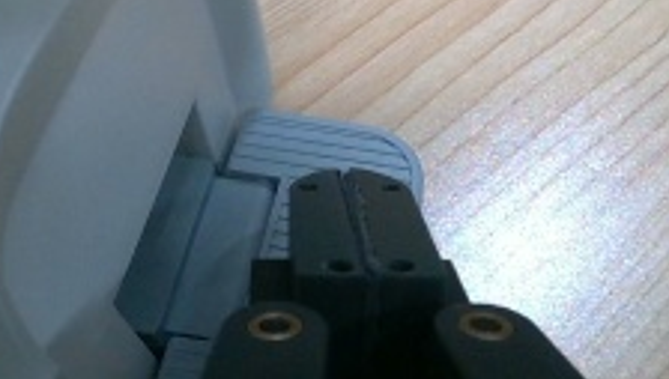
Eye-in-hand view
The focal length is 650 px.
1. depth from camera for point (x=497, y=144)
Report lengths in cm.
14 cm
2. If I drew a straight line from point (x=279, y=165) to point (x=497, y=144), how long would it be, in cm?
5 cm
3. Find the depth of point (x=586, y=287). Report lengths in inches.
5 in
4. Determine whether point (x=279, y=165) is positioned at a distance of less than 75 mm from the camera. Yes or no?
no
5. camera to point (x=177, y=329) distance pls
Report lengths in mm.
99 mm
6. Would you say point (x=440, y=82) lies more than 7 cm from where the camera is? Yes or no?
yes
